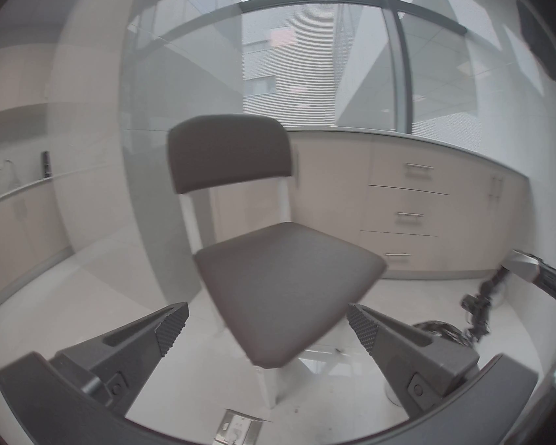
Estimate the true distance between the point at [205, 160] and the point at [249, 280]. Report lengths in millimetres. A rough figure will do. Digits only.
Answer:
307
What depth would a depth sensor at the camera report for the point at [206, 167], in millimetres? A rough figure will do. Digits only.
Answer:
396
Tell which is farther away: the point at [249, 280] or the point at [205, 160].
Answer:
point at [205, 160]
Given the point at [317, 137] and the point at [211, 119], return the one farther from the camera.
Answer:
point at [317, 137]
